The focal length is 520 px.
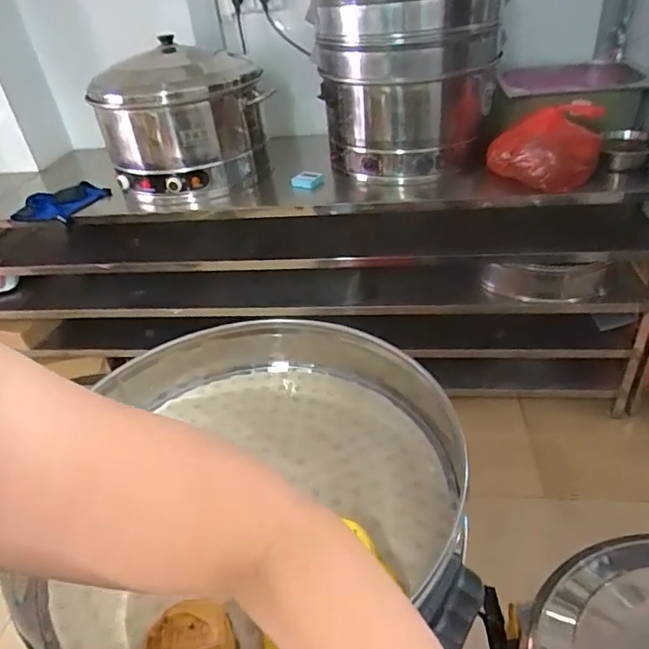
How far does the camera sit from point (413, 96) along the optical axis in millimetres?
1293

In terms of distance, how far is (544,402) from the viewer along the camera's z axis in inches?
65.76

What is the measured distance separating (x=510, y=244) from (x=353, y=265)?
0.57 meters

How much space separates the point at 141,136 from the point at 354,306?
787 millimetres

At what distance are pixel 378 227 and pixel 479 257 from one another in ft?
0.96

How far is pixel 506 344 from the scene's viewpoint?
1583mm

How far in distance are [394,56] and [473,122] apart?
0.30m

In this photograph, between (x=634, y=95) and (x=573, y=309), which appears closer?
(x=634, y=95)

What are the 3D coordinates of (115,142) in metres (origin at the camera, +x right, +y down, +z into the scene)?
(-0.604, -0.525, 1.489)

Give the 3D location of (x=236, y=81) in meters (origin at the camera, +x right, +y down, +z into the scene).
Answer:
(-0.238, -0.658, 1.393)

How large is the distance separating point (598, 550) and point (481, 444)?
71.2 centimetres

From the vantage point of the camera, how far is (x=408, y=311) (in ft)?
5.17

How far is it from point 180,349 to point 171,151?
843 millimetres

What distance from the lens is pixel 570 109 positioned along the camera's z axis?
124.8cm

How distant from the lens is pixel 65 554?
22.4 centimetres

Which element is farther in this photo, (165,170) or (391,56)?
(165,170)

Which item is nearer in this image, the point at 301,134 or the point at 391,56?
the point at 391,56

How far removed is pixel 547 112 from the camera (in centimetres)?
126.5

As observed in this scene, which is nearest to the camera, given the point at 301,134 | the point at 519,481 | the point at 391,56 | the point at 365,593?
the point at 365,593

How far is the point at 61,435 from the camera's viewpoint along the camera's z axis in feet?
0.73

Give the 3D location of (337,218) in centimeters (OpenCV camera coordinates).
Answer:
(3.6, -29.4, 143.0)

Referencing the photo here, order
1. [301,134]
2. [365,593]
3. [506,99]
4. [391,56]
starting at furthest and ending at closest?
[301,134] > [506,99] > [391,56] > [365,593]

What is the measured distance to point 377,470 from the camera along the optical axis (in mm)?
667
